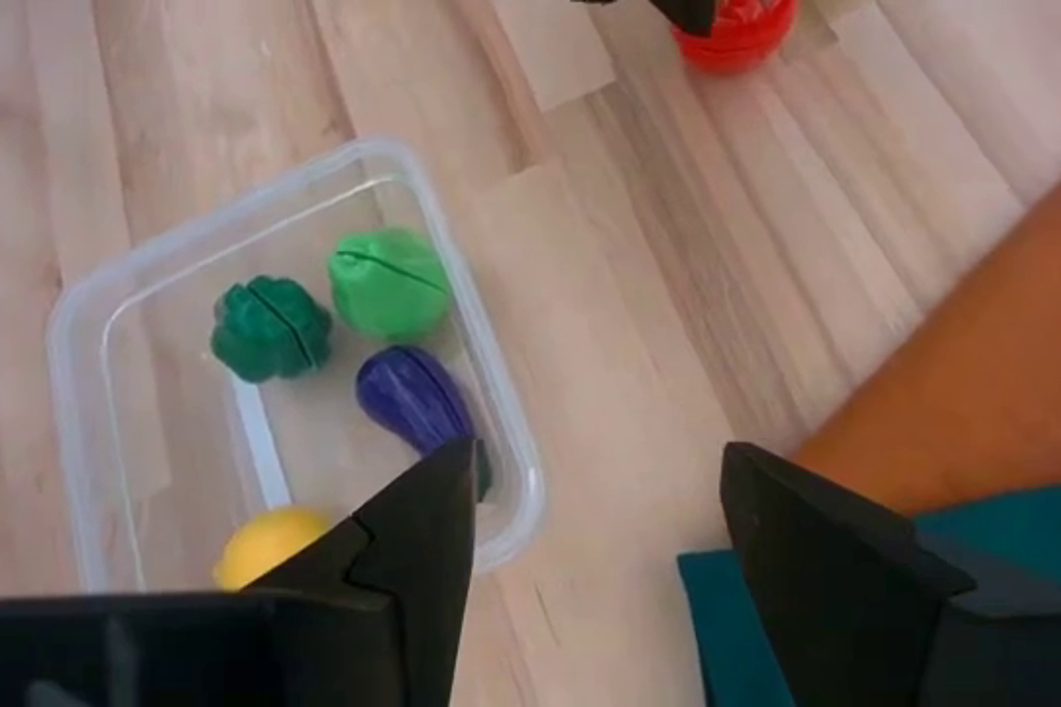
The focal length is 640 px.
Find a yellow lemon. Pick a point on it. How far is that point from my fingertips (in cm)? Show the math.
Where the fingertips would meet: at (595, 469), depth ≈ 10.9 cm
Yellow lemon: at (283, 529), depth ≈ 24.7 cm
Forward = object depth − fingertip depth = 24.7 − 10.9 = 13.8 cm
Right of the fingertips ≈ -10.7 cm
Down from the fingertips ≈ 4.7 cm
Total distance = √(forward² + right² + down²) = √(13.8² + (-10.7)² + 4.7²) = 18.1 cm
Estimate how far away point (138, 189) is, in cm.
35.6
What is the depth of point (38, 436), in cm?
32.8
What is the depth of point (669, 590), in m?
0.250
